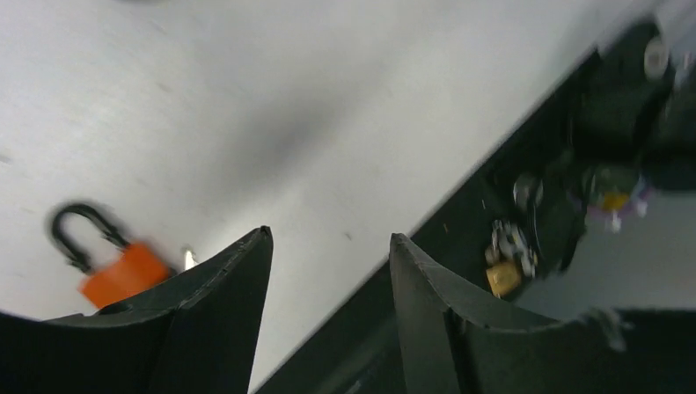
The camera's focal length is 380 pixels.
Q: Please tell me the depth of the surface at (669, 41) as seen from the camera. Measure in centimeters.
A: 34.0 cm.
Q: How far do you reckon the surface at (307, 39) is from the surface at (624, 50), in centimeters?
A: 27.0 cm.
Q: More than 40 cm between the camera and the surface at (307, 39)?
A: Nope.
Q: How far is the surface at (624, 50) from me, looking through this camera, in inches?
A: 12.6 in.
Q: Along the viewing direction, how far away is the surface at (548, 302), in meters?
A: 0.364 m.
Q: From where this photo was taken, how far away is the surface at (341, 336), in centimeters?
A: 29.8 cm.
